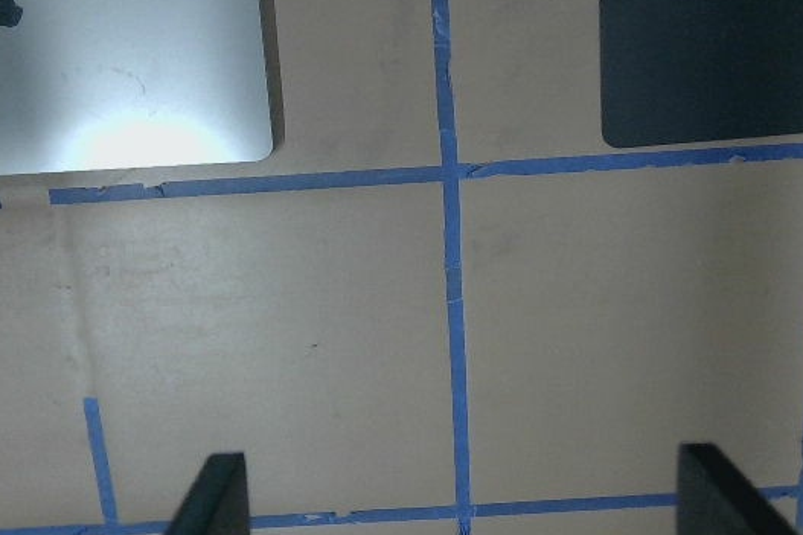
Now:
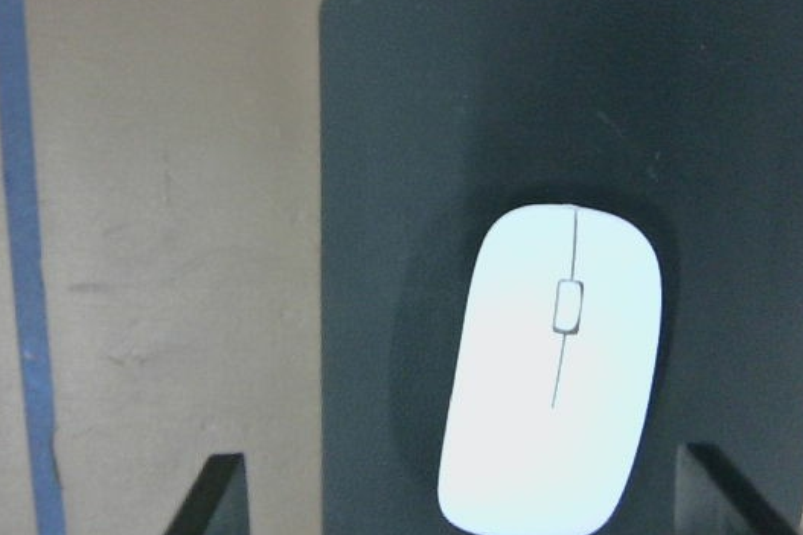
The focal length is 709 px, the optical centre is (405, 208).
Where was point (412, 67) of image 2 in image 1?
out of view
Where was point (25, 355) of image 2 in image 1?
[436, 14]
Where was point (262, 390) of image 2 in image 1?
[568, 21]
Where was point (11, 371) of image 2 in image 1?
[428, 24]
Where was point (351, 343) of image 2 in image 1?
out of view
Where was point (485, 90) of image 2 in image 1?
out of view
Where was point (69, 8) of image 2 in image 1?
out of view
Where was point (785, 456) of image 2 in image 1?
out of view
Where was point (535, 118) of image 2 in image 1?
out of view
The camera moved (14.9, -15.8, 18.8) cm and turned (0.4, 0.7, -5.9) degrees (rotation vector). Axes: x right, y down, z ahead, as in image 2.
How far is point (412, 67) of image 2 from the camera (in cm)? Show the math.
In image 1: out of view, so can't triangulate
Estimated depth ≈ 20.9 cm
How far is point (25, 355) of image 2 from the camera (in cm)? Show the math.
In image 1: (436, 14)
Lens distortion: small
With the camera's turn undone = (436, 14) rotated by (-0.4, -0.7, 5.9) degrees = (447, 23)
Parallax in x = 447 - 25 = 422 px
Pixels from centre = 447 - 405 = 42 px
Depth = (focal length · move right - pixels from centre · move ahead) / parallax = (709 · 14.9 - 42 · 18.8) / 422 = (10564.1 - 789.6) / 422 = 9774.5 / 422 = 23.2 cm
